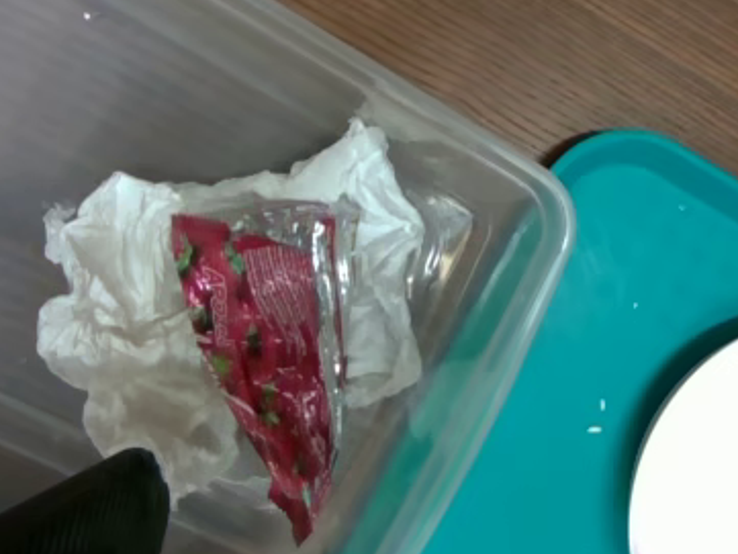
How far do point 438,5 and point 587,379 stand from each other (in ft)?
0.620

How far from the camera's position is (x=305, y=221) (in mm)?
255

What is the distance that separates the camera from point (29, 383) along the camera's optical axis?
307 mm

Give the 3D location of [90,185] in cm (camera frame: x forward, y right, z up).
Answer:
(30.1, -11.5, 3.9)

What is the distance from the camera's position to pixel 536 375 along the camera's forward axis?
30.8cm

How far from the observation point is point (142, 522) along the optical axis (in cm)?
9.7

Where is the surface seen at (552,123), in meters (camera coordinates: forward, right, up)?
(0.303, 0.087, 0.073)

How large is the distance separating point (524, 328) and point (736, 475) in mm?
191

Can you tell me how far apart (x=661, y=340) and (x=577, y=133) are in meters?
0.109

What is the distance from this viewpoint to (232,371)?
26.2 centimetres

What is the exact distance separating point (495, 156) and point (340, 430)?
133 millimetres

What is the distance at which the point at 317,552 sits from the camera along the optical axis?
312 mm

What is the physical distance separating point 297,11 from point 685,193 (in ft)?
0.658

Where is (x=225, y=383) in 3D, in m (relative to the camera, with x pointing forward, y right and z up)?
(0.264, -0.052, -0.040)

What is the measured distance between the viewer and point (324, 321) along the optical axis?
0.845 ft

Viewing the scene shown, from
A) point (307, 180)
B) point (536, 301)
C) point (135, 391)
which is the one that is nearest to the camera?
point (536, 301)

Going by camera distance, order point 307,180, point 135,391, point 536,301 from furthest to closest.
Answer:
point 135,391 → point 307,180 → point 536,301

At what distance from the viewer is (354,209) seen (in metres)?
0.263

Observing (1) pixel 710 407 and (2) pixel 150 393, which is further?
(1) pixel 710 407

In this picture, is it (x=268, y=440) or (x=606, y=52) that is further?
(x=606, y=52)

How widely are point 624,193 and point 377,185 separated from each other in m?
0.124

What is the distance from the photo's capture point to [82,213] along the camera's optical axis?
258 mm

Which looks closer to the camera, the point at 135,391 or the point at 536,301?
the point at 536,301
